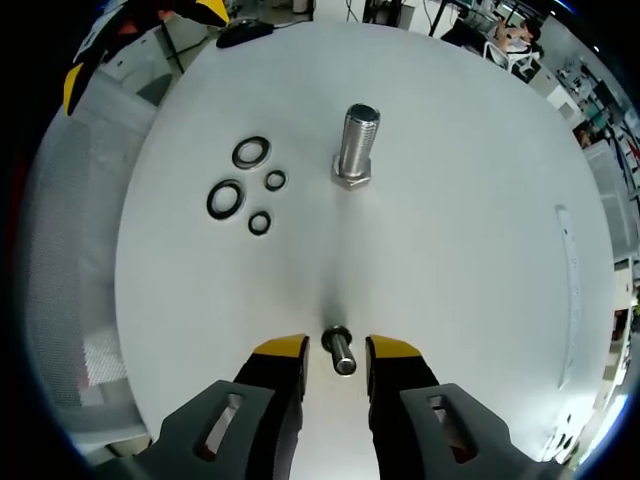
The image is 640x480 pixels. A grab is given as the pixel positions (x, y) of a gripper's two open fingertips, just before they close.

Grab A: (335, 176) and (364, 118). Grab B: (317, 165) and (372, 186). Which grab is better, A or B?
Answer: A

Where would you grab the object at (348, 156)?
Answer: [[329, 140], [381, 156]]

